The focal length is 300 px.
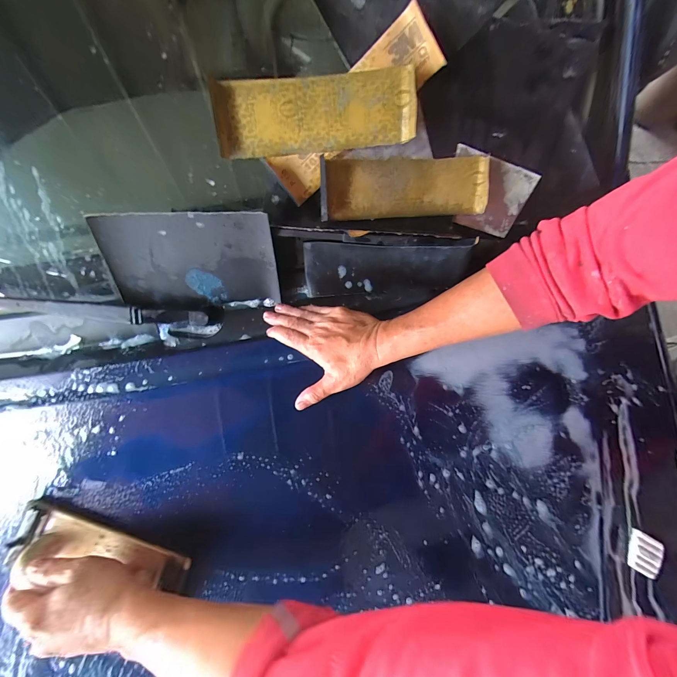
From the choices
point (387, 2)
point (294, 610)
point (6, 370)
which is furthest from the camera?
point (6, 370)

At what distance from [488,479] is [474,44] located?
0.57m

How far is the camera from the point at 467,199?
1.464 feet

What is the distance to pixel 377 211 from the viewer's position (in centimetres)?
42.9

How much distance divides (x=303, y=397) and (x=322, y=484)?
0.403 feet

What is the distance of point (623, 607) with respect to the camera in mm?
421

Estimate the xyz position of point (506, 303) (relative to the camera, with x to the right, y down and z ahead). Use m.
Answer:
(0.173, -0.036, 0.303)

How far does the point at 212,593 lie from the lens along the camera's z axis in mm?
385

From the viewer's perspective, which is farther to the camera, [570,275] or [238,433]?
[238,433]

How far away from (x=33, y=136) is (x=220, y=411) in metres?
0.43

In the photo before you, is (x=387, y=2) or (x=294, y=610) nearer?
(x=294, y=610)

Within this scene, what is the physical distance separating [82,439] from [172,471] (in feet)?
0.45

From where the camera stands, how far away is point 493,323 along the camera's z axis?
0.32 m

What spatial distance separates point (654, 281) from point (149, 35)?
1.943ft

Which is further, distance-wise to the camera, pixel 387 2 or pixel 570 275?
pixel 387 2

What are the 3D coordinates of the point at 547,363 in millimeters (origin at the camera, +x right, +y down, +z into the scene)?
(315, 38, 445)

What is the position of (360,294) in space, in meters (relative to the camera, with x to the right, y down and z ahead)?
(0.034, -0.069, 0.460)

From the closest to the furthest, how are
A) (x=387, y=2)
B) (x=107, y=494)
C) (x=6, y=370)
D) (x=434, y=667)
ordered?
(x=434, y=667)
(x=387, y=2)
(x=107, y=494)
(x=6, y=370)

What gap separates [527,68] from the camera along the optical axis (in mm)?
399

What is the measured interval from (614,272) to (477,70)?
13.15 inches

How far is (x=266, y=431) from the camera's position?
41.2cm

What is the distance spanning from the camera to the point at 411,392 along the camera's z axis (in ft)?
1.39

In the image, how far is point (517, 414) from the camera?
42.8cm
